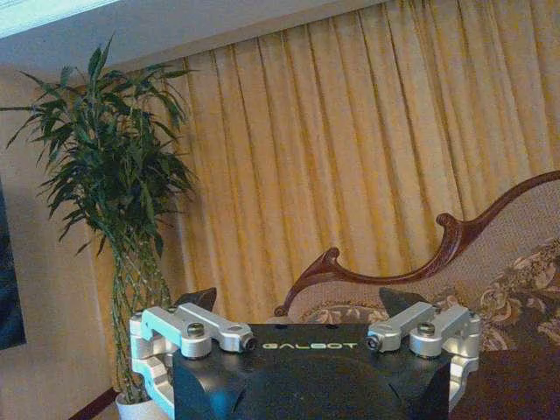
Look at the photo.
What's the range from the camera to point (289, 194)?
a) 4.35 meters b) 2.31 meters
b
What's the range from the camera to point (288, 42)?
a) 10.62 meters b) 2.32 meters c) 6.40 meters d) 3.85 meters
b
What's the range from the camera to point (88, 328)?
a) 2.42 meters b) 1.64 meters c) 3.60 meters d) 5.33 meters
a
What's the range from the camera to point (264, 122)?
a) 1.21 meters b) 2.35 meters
b
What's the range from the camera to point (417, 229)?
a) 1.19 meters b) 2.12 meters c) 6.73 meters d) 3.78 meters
b
